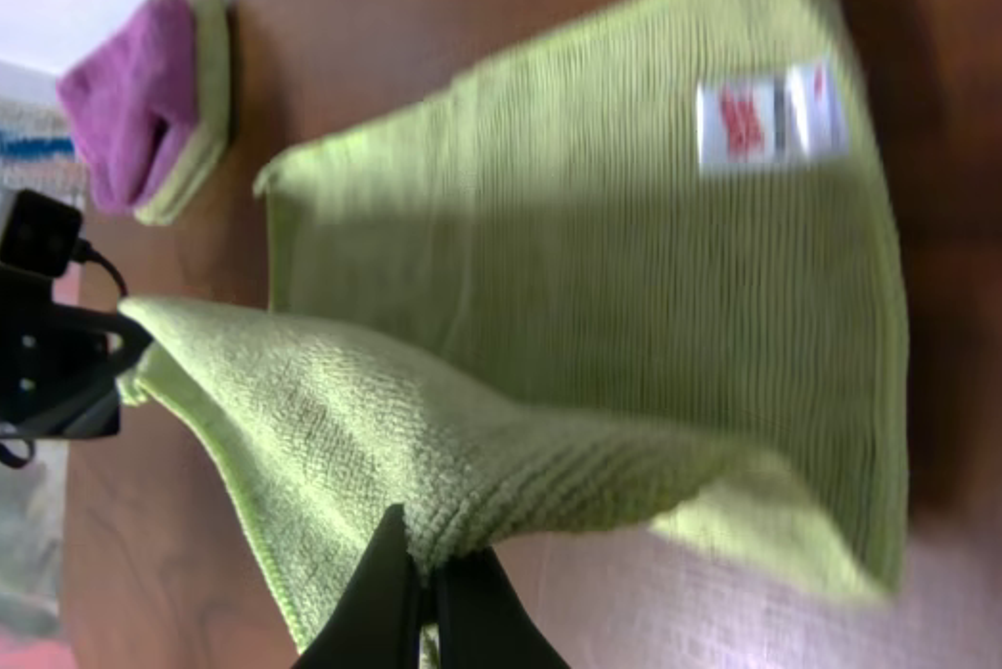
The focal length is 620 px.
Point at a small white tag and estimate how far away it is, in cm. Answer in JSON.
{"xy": [771, 119], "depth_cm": 15.0}
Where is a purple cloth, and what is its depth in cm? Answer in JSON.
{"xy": [127, 92], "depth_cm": 43.9}
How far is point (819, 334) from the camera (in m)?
0.140
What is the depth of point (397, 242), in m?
0.275
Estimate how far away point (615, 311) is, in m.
0.183
